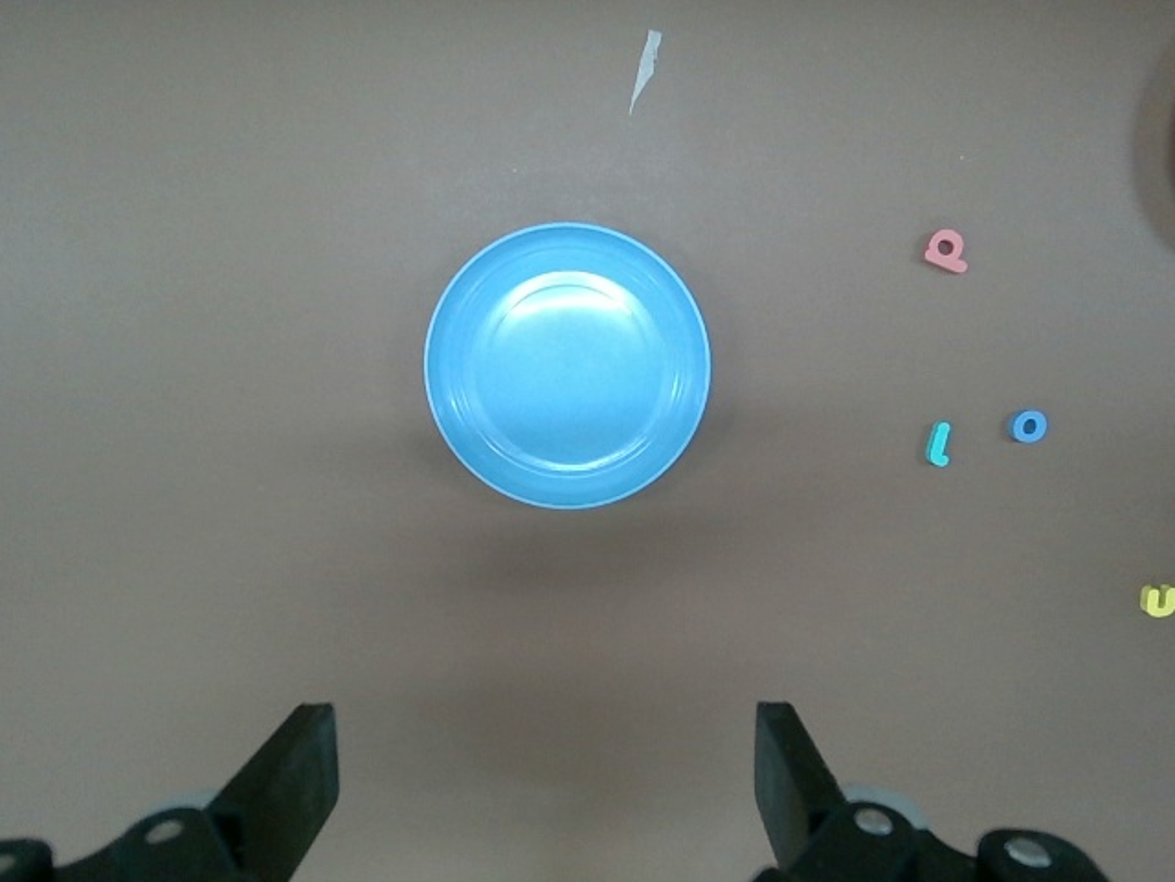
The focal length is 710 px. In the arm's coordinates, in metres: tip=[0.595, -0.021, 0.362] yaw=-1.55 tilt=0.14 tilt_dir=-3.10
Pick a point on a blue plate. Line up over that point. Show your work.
Blue plate: at (570, 348)
Where the gripper would land: (576, 420)
Offset right in the picture ~ -0.003 m
Offset up in the picture ~ 0.052 m
Picture right, in the arm's axes = (cos(yaw), sin(yaw)) = (cos(-1.55), sin(-1.55)) = (0.021, -1.000)
Picture up, in the arm's axes = (-sin(yaw), cos(yaw)) = (1.000, 0.021)
Move = offset right * picture right + offset up * picture up = -0.003 * (0.021, -1.000) + 0.052 * (1.000, 0.021) = (0.052, 0.004) m
Goal = tip + move = (0.595, -0.021) + (0.052, 0.004) = (0.647, -0.017) m
Distance to move = sqrt(0.052**2 + 0.004**2) = 0.052 m
Already lined up (within 0.02 m)? 0.052 >= 0.02, so no
